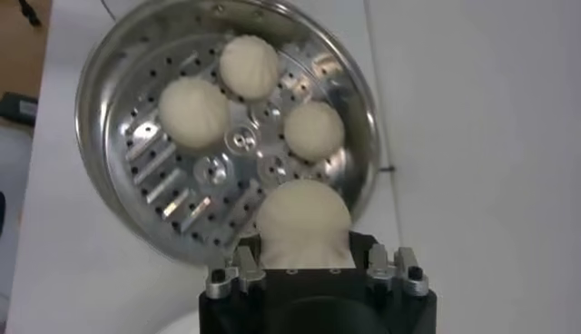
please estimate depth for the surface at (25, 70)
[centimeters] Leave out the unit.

108.0

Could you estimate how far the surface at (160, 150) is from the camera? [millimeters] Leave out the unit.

324

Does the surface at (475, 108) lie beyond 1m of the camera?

no

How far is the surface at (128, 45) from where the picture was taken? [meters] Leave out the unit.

0.297

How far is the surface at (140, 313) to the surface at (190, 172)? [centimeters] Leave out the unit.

22.5

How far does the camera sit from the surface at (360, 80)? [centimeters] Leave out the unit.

35.7

